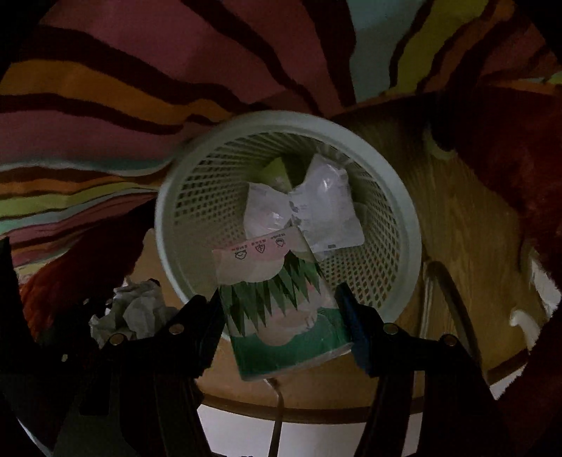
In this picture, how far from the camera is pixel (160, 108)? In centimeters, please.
I'd say 8 cm.
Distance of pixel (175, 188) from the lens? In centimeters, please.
About 18 cm.
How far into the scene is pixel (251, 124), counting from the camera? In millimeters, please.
149 mm or so.
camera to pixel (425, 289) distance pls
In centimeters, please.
About 40 cm from the camera.
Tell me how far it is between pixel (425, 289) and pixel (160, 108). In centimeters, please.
Roughly 53 cm.
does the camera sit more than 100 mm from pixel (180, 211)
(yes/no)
yes
